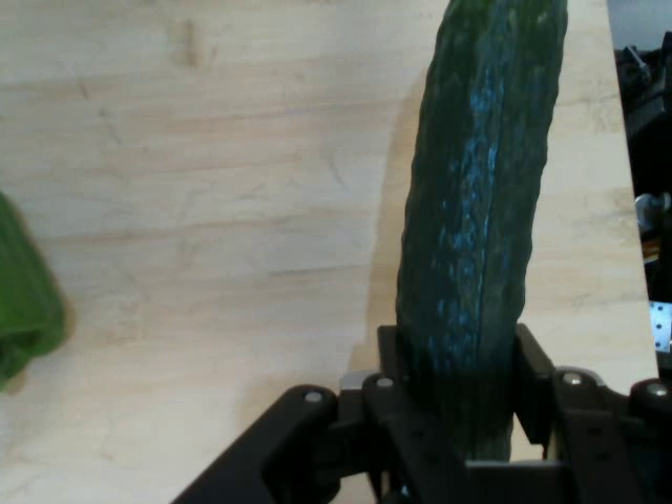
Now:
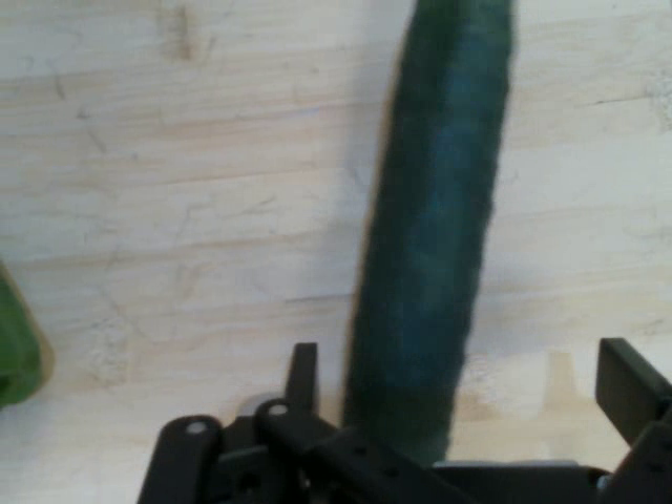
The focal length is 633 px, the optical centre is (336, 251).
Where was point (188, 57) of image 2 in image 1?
[193, 64]
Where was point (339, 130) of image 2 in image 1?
[320, 129]
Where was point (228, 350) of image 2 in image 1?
[222, 314]
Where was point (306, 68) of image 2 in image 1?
[293, 75]
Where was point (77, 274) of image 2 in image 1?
[96, 248]
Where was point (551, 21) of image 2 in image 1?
hidden
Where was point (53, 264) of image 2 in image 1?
[75, 239]
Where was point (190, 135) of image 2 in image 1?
[193, 131]
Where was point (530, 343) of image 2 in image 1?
hidden
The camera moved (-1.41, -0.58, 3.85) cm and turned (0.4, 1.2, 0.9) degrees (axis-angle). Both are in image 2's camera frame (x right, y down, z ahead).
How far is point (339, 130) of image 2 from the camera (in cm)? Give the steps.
In image 1: (320, 129)
Lens distortion: small
With the camera's turn undone = (320, 129) rotated by (-0.4, -1.2, -0.9) degrees = (305, 134)
Disparity in x = 305 - 339 = -34 px
Pixels from centre = 305 - 336 = -31 px
Depth = (focal length * move right - pixels from centre * move ahead) / disparity = (633 * (-1.41) - (-31) * 3.85) / (-34) = (-892.53 - (-119.35)) / (-34) = -773.18 / (-34) = 22.7 cm
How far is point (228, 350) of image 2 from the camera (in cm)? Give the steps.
In image 1: (222, 314)
Lens distortion: small
With the camera's turn undone = (222, 314) rotated by (-0.4, -1.2, -0.9) degrees = (209, 321)
Disparity in y = 321 - 350 = -29 px
Pixels from centre = 321 - 251 = 70 px
Depth = (focal length * move down - pixels from centre * move ahead) / disparity = (633 * (-0.58) - 70 * 3.85) / (-29) = (-367.14 - 269.5) / (-29) = -636.64 / (-29) = 22.0 cm
